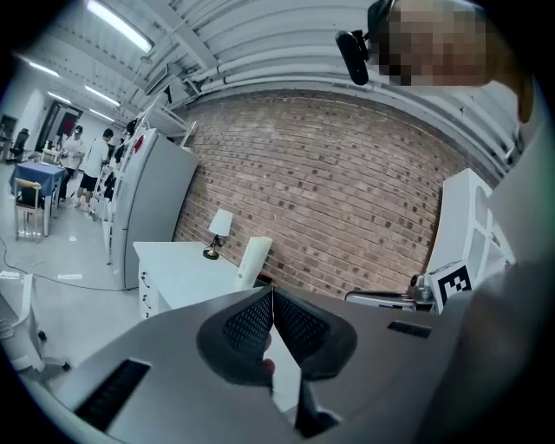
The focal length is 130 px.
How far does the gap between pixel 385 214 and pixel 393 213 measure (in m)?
0.061

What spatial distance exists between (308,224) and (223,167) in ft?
3.197

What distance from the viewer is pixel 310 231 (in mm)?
876

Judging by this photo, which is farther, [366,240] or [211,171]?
[211,171]

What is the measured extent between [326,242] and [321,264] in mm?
157

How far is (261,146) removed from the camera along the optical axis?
1.069 m

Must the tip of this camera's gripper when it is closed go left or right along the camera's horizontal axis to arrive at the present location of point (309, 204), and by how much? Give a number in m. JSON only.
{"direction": "right", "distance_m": 0.216}

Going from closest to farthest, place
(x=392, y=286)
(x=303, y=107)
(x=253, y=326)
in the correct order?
(x=253, y=326), (x=392, y=286), (x=303, y=107)

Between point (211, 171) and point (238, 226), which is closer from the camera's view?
point (238, 226)

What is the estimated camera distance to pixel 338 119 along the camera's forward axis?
87.7 centimetres

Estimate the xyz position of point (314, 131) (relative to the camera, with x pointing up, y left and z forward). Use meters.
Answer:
(0.749, -0.307, 0.932)

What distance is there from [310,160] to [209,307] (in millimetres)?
1040

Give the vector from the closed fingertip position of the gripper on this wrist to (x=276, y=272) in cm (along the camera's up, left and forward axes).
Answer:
(-32.0, 1.5, 80.9)

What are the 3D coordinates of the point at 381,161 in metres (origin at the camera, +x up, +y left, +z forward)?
(0.442, -0.761, 0.759)

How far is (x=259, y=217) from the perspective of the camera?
1.003 metres

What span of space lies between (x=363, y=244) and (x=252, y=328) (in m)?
0.902

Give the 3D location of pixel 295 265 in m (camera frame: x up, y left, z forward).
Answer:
(-0.309, -0.127, 0.883)

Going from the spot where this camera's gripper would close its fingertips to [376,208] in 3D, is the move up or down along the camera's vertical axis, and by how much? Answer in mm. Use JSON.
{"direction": "up", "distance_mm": 143}

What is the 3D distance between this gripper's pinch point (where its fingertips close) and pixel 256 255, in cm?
65.7

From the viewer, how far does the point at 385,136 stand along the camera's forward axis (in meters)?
0.751

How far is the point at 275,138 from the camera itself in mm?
1036

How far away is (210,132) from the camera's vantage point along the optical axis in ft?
4.392

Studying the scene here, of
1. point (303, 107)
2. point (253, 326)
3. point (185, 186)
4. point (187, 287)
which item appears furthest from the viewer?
point (185, 186)

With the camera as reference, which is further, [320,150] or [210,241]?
[210,241]

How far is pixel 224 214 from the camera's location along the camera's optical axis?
942 millimetres

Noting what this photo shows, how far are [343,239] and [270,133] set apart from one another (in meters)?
1.074

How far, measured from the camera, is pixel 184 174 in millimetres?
1124
